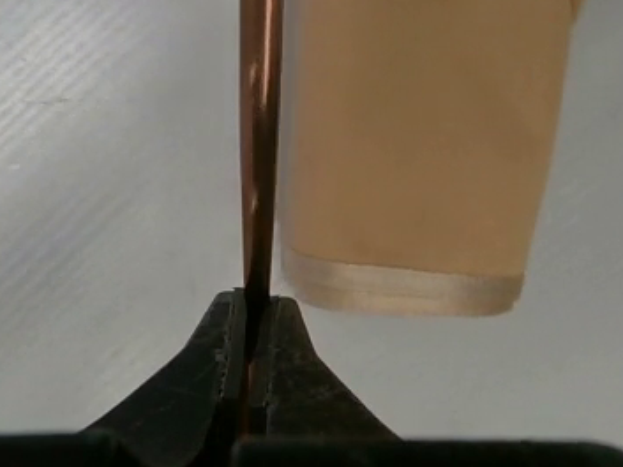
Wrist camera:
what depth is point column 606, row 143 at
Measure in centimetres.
24.3cm
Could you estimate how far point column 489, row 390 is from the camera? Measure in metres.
0.271m
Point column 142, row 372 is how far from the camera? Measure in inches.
9.6in
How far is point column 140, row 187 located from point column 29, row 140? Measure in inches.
1.4in
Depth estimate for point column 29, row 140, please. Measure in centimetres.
20.9cm
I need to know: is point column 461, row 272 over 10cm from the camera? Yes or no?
yes
